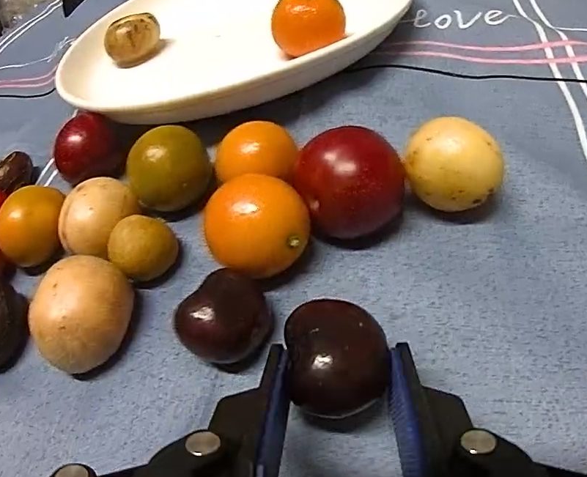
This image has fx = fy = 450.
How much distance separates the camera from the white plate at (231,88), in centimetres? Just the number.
20.1

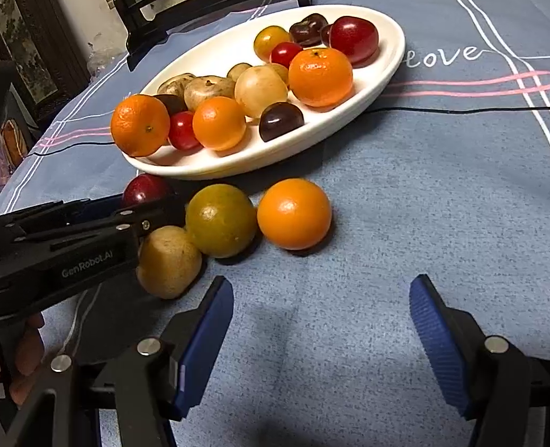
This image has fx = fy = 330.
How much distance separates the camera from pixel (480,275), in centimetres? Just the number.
12.1

